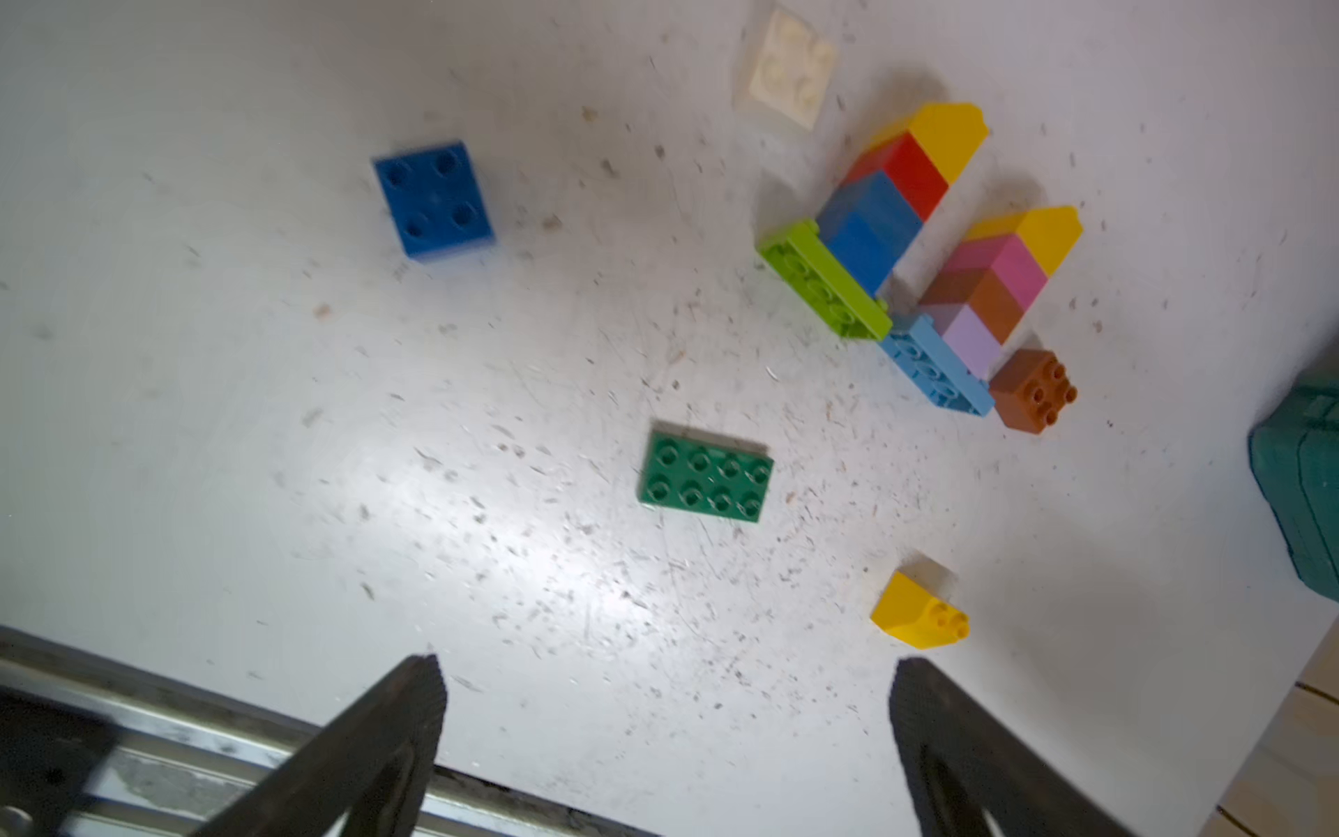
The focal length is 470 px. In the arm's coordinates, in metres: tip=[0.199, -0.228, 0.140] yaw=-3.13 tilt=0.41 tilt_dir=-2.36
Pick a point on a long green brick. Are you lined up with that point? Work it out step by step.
Long green brick: at (706, 476)
Spot straight below the gripper: (584, 481)
Error right in the picture ≈ 0.056 m
Error up in the picture ≈ 0.000 m
Picture right, in the arm's axes = (cos(yaw), sin(yaw)) = (cos(-3.13), sin(-3.13)) = (-1.000, -0.012)
Picture up, in the arm's axes = (-sin(yaw), cos(yaw)) = (0.012, -1.000)
Move = error right × picture right + error up × picture up = 0.056 × (-1.000, -0.012) + 0.000 × (0.012, -1.000) = (-0.056, -0.001) m
New position = tip + move = (0.199, -0.228) + (-0.056, -0.001) = (0.143, -0.229) m
Length of the move = √((-0.056)² + (-0.001)²) = 0.056 m
Lined up (within 0.02 m)? 0.056 ≥ 0.02, so no
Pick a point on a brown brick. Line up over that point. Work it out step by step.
Brown brick: at (1031, 391)
Spot straight below the gripper: (584, 481)
Error right in the picture ≈ 0.230 m
Error up in the picture ≈ 0.033 m
Picture right, in the arm's axes = (cos(yaw), sin(yaw)) = (cos(-3.13), sin(-3.13)) = (-1.000, -0.012)
Picture up, in the arm's axes = (-sin(yaw), cos(yaw)) = (0.012, -1.000)
Move = error right × picture right + error up × picture up = 0.230 × (-1.000, -0.012) + 0.033 × (0.012, -1.000) = (-0.230, -0.036) m
New position = tip + move = (0.199, -0.228) + (-0.230, -0.036) = (-0.031, -0.264) m
Length of the move = √((-0.230)² + (-0.036)²) = 0.233 m
Already lined up (within 0.02 m)? 0.233 ≥ 0.02, so no
